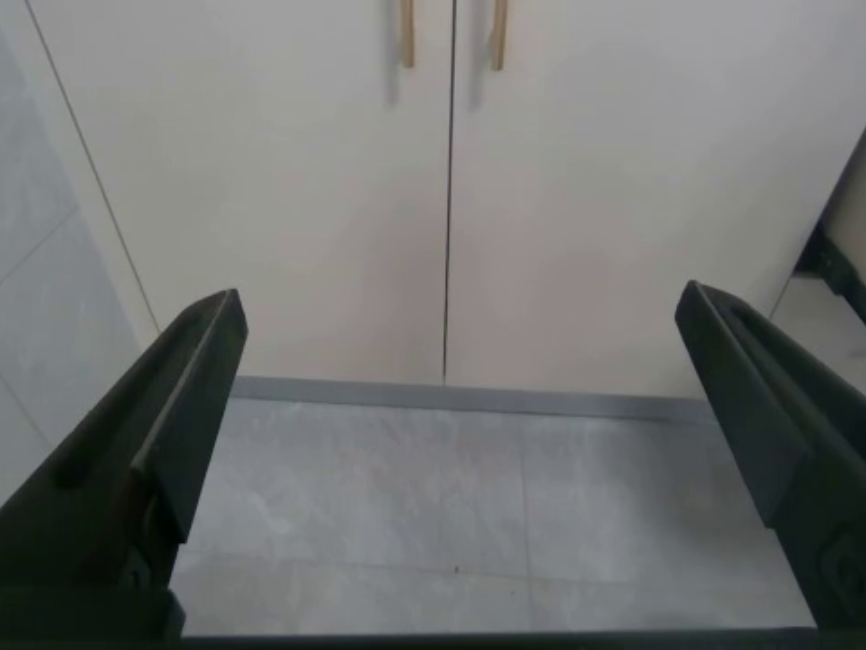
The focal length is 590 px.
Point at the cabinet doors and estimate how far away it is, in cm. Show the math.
Pixel: (441, 181)
Edge pixels: (105, 192), (446, 192)
Apparent span = 446 − 105 = 341 px
Physical span ≈ 41.2 cm
Depth = focal length × physical span ÷ apparent span = 590 × 41.2 ÷ 341 = 71.3 cm
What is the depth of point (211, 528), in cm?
86.4
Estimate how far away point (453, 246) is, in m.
0.717
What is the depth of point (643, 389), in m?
0.858
